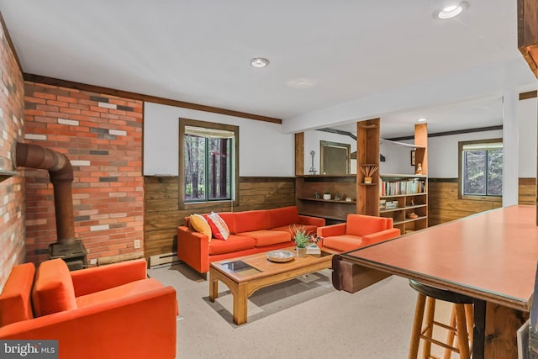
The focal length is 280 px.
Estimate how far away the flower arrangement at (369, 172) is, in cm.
454.7
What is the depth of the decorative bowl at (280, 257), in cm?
306.8
